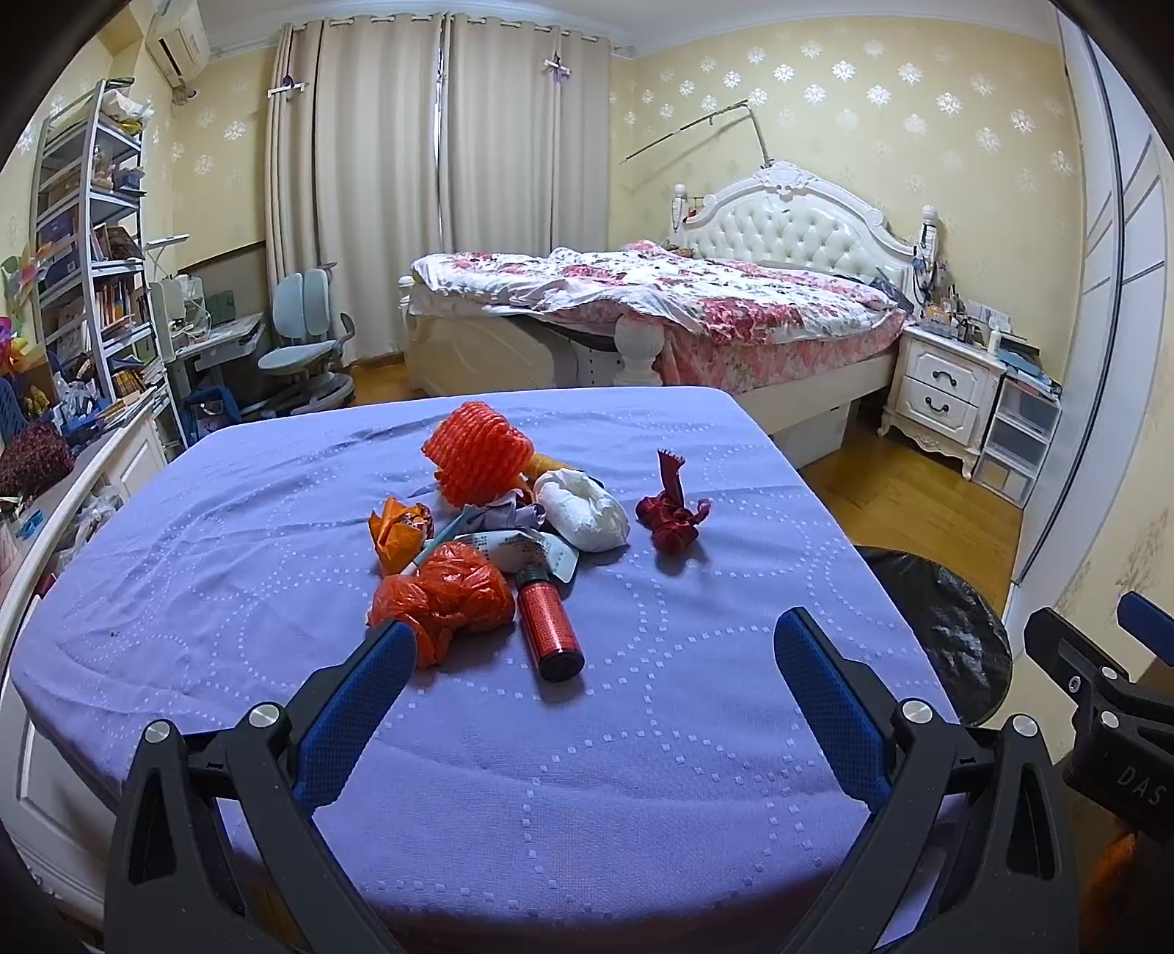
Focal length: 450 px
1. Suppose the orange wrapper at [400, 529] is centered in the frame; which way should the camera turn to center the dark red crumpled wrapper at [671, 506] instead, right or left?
Right.
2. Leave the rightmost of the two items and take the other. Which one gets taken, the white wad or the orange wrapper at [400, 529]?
The orange wrapper.
